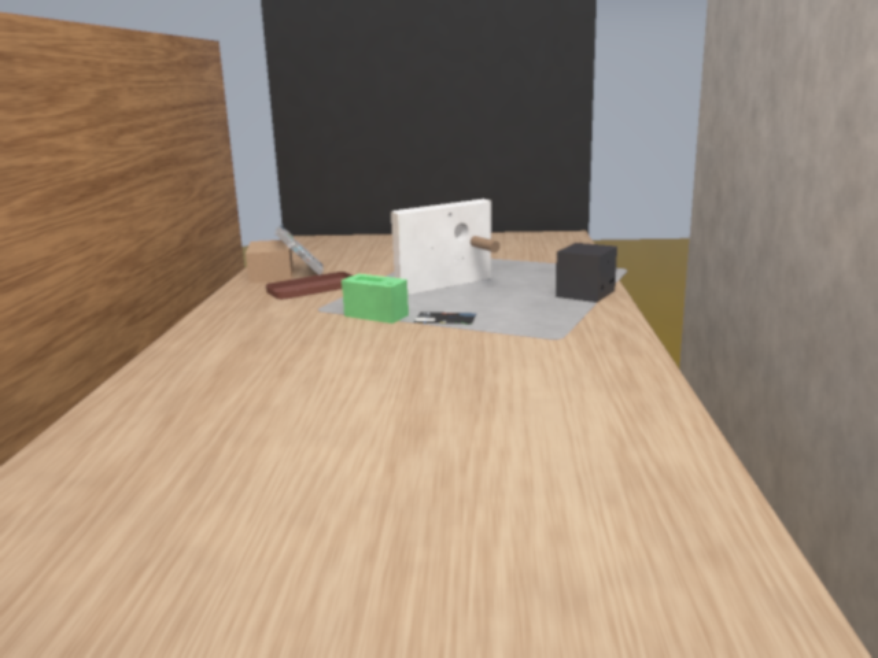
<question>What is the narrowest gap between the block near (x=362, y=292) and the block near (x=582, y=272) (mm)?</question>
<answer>241</answer>
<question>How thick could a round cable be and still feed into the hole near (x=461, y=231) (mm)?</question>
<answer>30</answer>
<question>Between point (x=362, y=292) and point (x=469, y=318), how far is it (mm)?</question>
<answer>160</answer>
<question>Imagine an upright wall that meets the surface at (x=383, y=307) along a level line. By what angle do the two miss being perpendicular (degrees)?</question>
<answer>90</answer>
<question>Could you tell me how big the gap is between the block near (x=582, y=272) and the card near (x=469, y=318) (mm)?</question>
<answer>149</answer>
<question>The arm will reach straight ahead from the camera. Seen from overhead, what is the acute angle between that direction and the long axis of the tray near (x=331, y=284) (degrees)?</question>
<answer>59</answer>
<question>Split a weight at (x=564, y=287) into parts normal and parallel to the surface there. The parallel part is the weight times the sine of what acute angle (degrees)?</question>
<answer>90</answer>
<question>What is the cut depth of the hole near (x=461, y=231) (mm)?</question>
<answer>19</answer>
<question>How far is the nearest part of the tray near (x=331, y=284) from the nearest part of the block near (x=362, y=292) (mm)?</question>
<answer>125</answer>
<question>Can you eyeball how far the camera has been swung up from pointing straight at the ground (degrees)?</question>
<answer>72</answer>
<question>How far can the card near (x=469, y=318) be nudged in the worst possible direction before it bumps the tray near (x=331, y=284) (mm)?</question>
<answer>198</answer>
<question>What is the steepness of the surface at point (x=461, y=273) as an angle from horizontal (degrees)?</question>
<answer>90</answer>
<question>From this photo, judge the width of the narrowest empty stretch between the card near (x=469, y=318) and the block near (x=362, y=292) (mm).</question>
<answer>14</answer>
